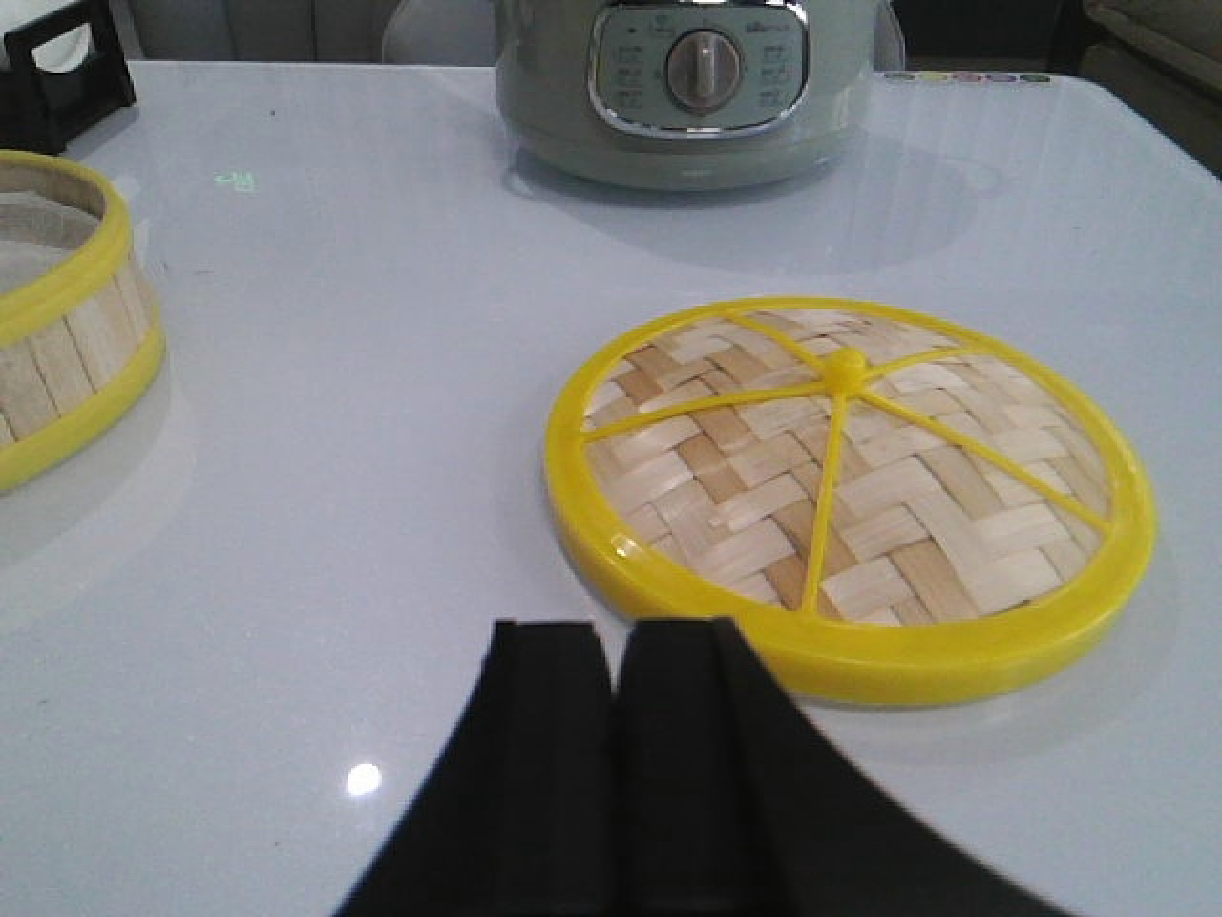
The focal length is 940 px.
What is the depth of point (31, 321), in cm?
34.9
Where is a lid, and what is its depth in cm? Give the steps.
Pixel: (854, 478)
Edge pixels: (558, 402), (1129, 592)
Span in pixels = √((1129 - 558)² + (592 - 402)²) = 602 px
Actual span ≈ 20.8 cm
Depth = focal length · actual span / span in pixels = 940 · 20.8 / 602 = 32.5 cm
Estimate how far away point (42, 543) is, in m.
0.338
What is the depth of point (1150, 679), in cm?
29.1
